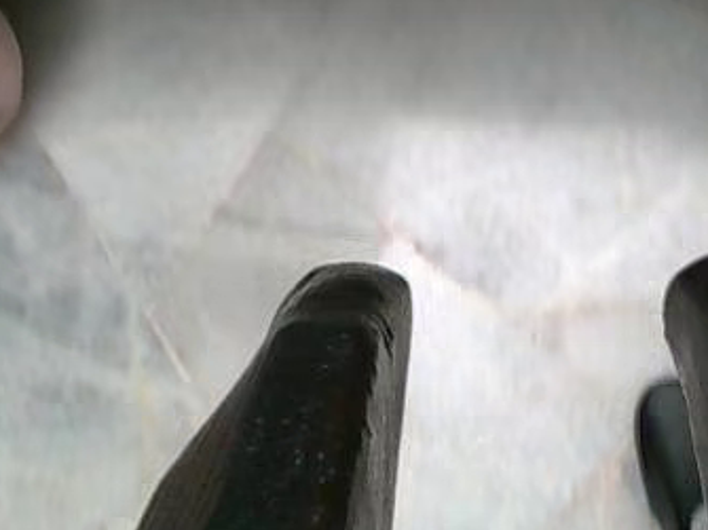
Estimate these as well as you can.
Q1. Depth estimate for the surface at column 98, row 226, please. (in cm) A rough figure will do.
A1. approximately 78 cm

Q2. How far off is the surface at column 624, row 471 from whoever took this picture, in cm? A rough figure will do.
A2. approximately 63 cm

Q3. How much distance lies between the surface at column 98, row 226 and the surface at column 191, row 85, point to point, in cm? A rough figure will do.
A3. approximately 14 cm

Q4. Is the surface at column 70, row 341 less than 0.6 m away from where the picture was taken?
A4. no

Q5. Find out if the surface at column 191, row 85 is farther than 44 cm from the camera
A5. yes

